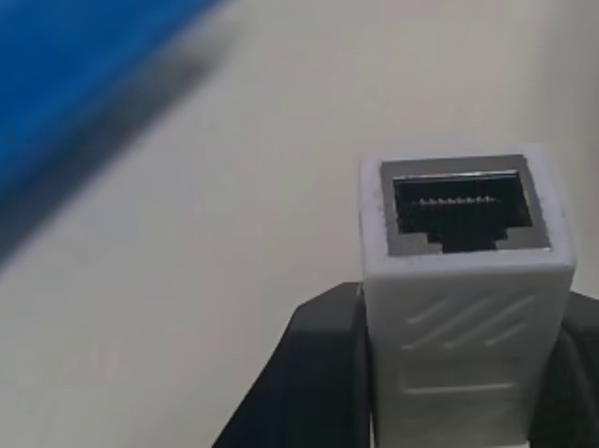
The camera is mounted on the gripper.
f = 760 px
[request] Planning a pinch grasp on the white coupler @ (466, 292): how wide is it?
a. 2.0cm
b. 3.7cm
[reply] a
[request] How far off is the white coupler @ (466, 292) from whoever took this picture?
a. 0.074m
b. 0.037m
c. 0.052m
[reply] a
